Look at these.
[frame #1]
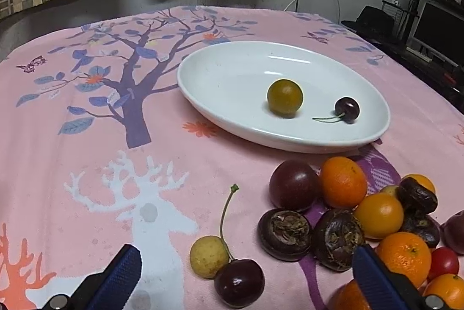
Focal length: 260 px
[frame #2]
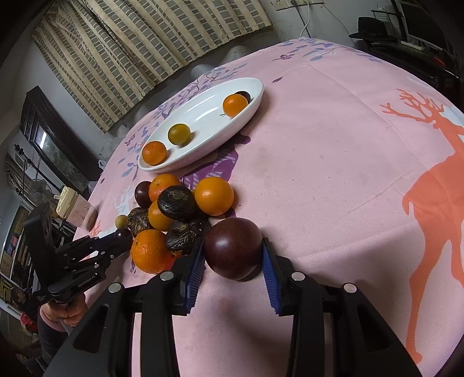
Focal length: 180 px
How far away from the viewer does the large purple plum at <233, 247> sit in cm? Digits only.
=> 9.8
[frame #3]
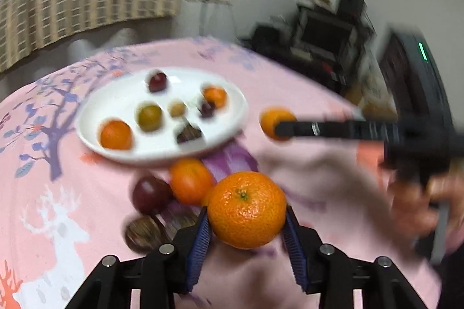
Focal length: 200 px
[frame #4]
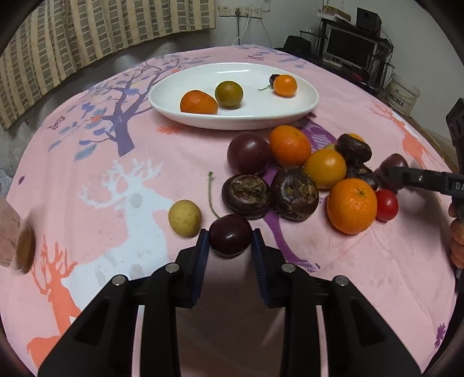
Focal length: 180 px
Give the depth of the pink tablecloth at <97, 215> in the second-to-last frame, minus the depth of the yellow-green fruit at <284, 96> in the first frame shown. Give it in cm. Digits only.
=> -10.6
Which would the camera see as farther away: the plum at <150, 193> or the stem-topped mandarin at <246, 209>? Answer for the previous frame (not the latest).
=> plum
